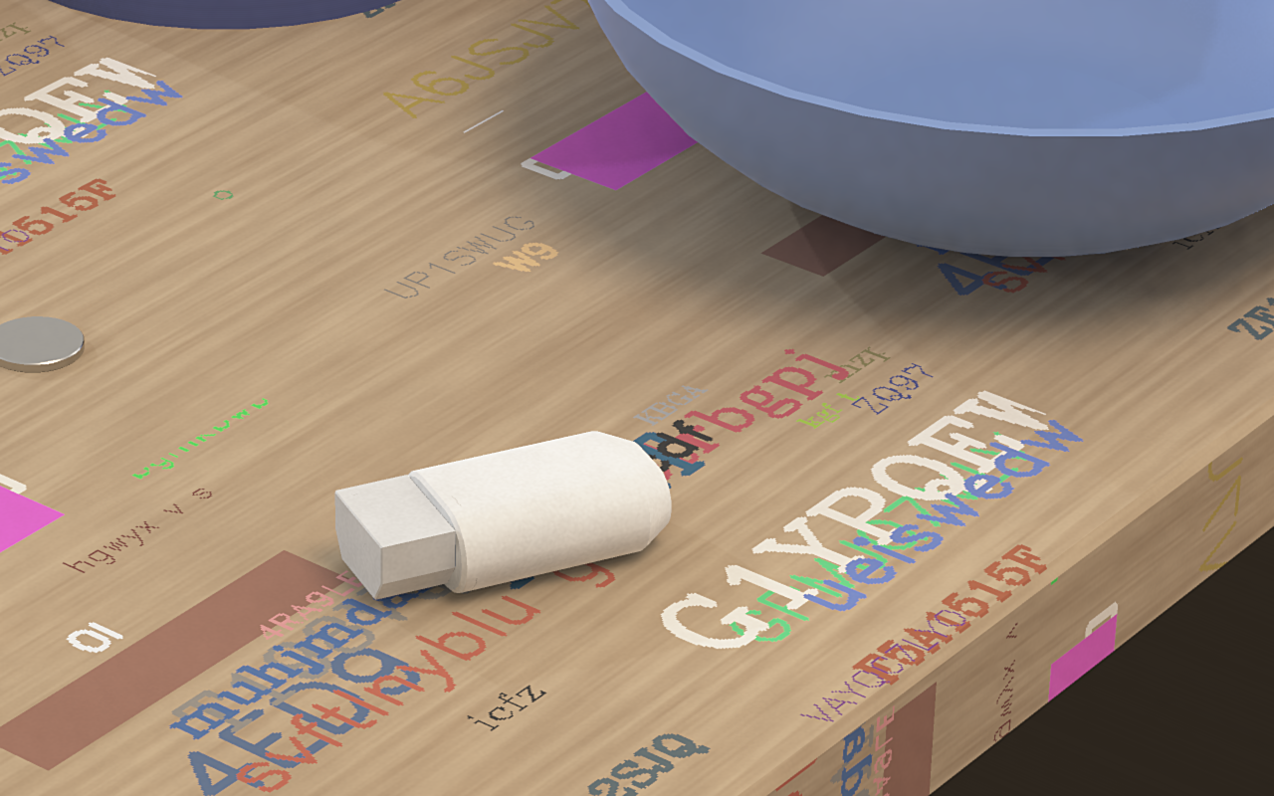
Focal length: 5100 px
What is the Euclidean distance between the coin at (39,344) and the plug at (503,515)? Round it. 12 centimetres.
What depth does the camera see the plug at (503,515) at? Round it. 87 centimetres.
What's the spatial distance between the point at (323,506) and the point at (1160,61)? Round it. 24 centimetres.
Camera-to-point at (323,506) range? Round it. 90 centimetres.
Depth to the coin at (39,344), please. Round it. 94 centimetres.
